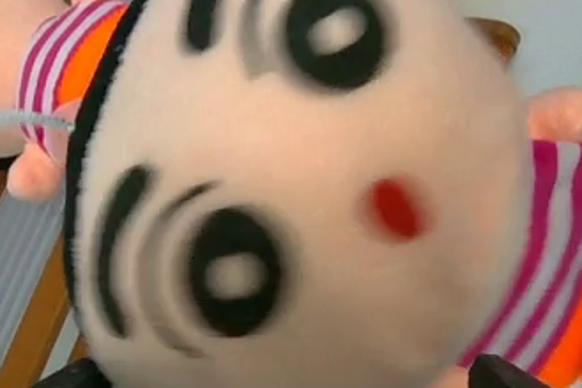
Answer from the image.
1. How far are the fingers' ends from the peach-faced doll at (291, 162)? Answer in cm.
5 cm.
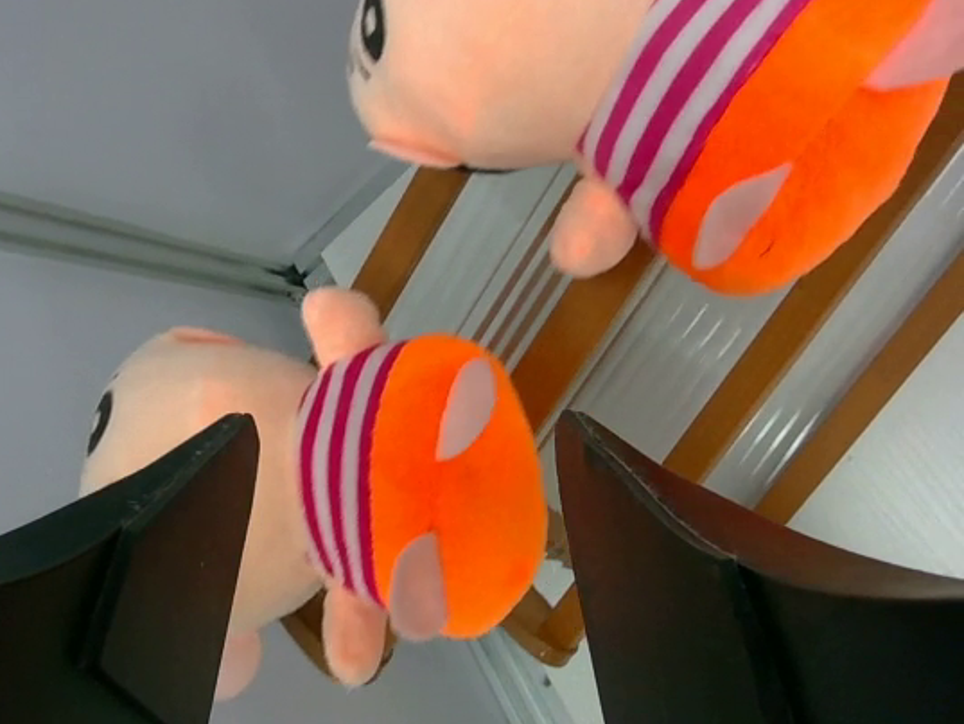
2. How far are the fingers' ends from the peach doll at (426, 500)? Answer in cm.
5 cm.
